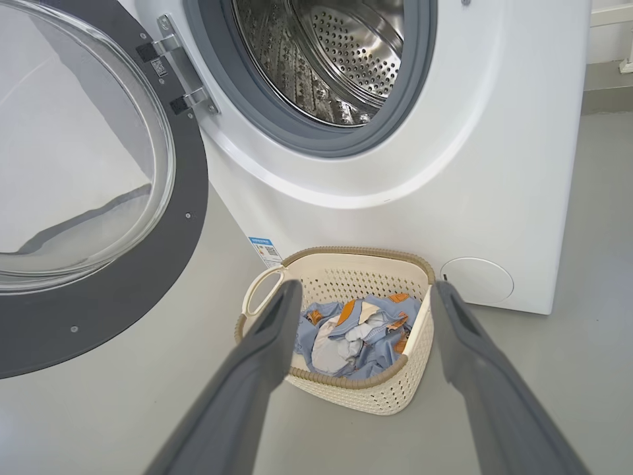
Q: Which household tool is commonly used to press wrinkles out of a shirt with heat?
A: An iron
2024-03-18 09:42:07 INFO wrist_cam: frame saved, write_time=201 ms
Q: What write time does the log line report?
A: 201 ms
Q: Let me check the distance from the blue label sticker at pixel (x=264, y=245) to the basket at pixel (x=355, y=252). (in millimetres) Tell me briefly.
A: Approximately 239 mm.
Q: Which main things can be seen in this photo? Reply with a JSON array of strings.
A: ["washing machine", "laundry basket", "clothes", "gripper fingers", "floor"]
Q: Tell me whether the blue label sticker at pixel (x=264, y=245) is closer to the camera than the spot at pixel (x=303, y=270). Reply YES or NO.
A: NO
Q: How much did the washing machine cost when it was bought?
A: The photo doesn't show what the washing machine cost, so I can't tell.
Q: Could you estimate how far the basket at pixel (x=355, y=252) is from the camera, in millimetres? Tell me briefly.
A: Roughly 554 mm.
Q: what is distance between the spot at pixel (x=46, y=39) and the spot at pixel (x=382, y=36)
(in millimetres) Answer in a sentence.
A: That's roughly 519 mm.
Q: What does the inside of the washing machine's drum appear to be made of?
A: It appears to be made of shiny metal, probably stainless steel.
